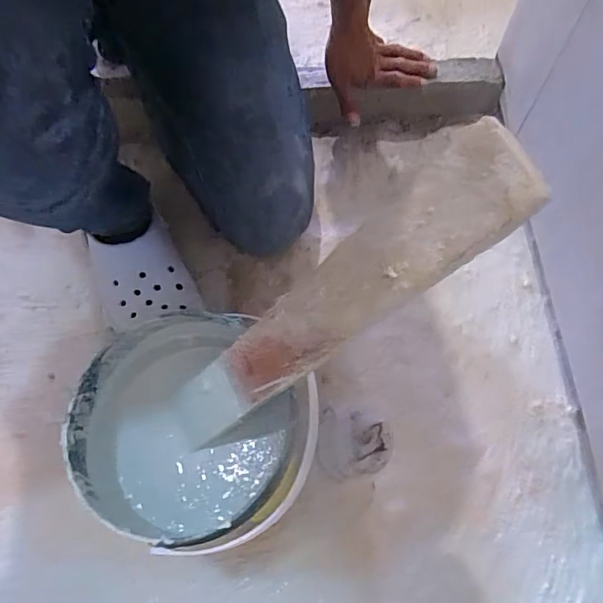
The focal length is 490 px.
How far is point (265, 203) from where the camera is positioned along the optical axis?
53.3 centimetres

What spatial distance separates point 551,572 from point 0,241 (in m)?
0.77

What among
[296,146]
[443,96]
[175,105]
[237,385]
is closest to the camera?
[237,385]

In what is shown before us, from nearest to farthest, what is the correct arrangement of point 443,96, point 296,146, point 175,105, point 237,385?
1. point 237,385
2. point 175,105
3. point 296,146
4. point 443,96

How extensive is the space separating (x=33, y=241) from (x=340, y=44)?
476 millimetres

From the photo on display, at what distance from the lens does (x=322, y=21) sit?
2.809 feet

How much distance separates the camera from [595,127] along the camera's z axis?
47.4 centimetres

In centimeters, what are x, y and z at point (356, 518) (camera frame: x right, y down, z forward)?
(5.9, 23.3, 52.4)

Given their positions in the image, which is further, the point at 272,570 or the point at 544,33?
the point at 544,33

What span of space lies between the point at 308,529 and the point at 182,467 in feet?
0.62

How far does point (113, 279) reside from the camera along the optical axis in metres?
0.58

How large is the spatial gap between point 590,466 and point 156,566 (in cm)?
49.3

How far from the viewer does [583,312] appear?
0.51m

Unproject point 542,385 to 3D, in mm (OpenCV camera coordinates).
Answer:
(283, 99, 572)

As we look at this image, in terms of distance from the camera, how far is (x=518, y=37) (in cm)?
61.6

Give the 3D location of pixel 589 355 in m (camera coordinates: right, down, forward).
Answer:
(0.296, 0.056, 0.501)

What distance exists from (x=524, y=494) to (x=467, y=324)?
0.646ft

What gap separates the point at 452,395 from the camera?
0.57 m

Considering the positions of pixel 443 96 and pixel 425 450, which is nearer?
pixel 425 450

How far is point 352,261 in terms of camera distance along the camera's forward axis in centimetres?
29.4

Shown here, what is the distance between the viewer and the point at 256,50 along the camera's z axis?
48.9cm

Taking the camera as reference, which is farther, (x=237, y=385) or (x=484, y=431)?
(x=484, y=431)

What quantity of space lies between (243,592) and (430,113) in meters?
0.67
